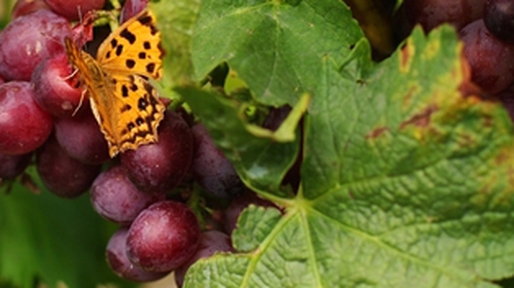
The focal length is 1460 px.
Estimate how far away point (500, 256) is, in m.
0.41
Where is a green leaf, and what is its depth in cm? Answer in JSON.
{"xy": [256, 10], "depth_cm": 46.0}
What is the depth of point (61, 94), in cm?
44.7
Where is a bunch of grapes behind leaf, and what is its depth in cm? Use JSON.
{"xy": [64, 135], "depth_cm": 46.2}
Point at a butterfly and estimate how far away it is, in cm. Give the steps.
Location: (123, 82)
Opposite edges: (121, 25), (125, 149)
Size in pixels = √((125 - 121)² + (149 - 25)²) = 124 px
Physical size ≈ 3.7 cm
Depth = focal length · physical size / size in pixels = 1460 · 3.7 / 124 = 43.6 cm
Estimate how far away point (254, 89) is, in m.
0.44
